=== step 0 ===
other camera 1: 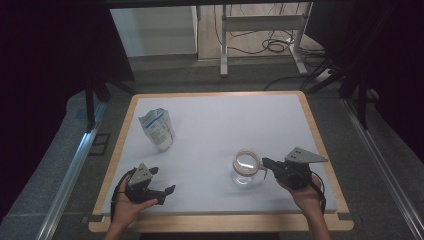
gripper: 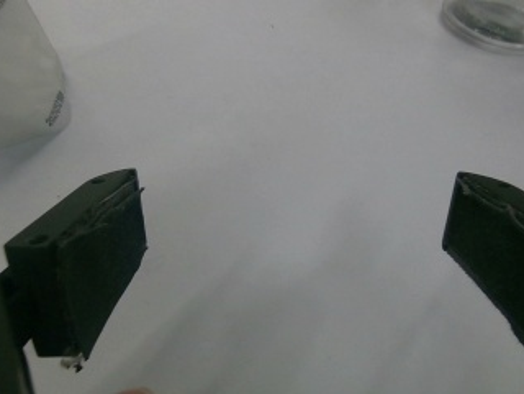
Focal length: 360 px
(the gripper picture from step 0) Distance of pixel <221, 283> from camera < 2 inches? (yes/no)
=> no
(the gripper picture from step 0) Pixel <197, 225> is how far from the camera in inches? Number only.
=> 6
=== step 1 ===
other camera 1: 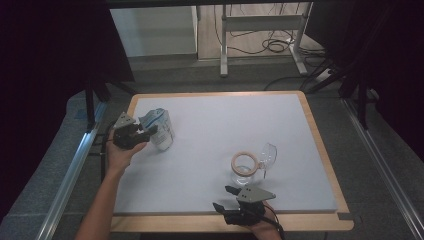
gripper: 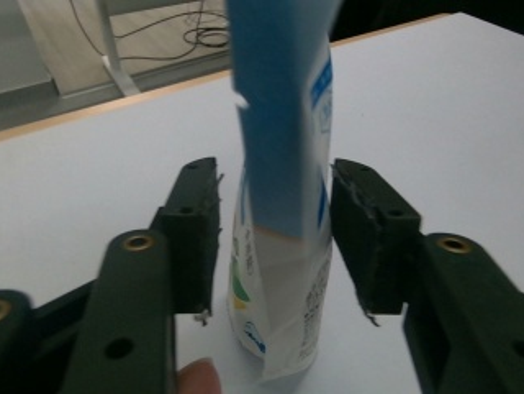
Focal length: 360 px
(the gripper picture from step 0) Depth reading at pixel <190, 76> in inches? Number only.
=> 8
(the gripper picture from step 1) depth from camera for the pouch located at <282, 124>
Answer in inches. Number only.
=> 3
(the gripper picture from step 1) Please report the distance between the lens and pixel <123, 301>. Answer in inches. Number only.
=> 2
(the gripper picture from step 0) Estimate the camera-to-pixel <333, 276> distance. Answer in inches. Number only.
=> 5
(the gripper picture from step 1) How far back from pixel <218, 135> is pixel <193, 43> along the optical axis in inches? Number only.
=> 64
